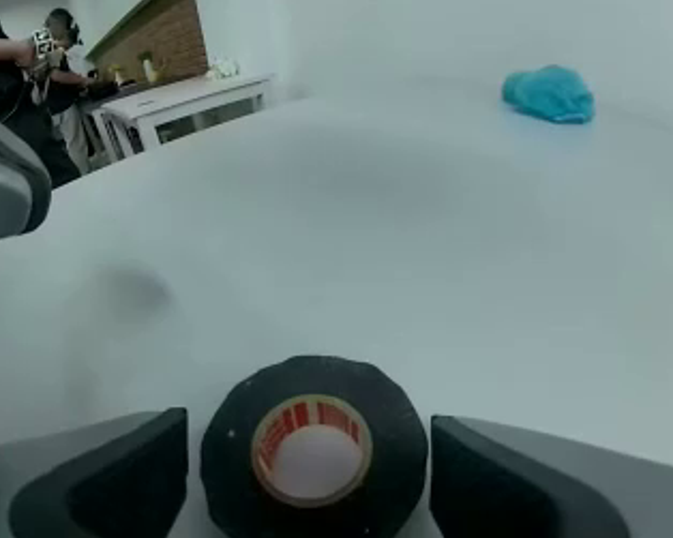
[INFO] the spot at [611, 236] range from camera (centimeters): 20.1
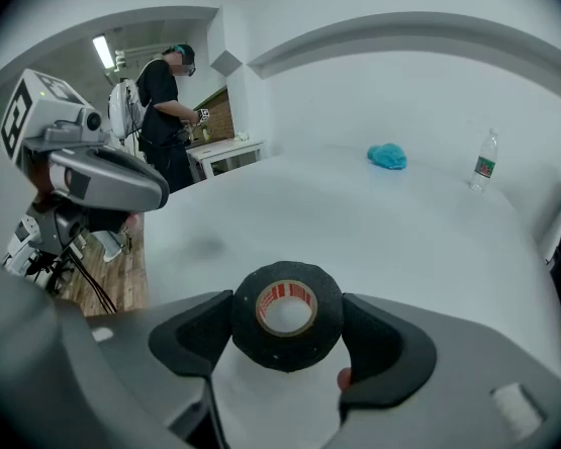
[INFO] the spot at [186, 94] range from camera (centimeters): 239.6
